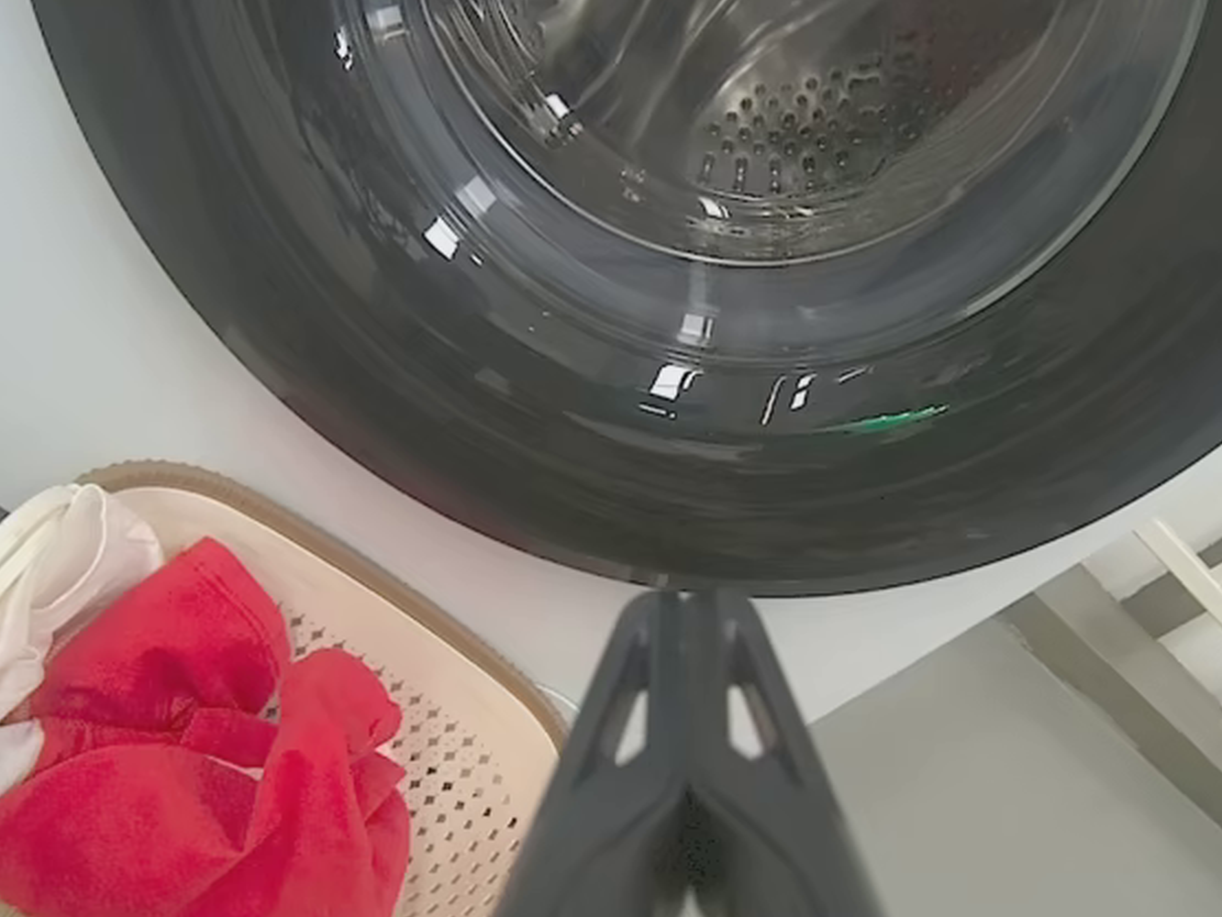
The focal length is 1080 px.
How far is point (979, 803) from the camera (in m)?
1.188
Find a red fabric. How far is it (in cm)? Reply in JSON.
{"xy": [192, 838], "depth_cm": 40.8}
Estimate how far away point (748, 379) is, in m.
0.471
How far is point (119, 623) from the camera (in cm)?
48.0
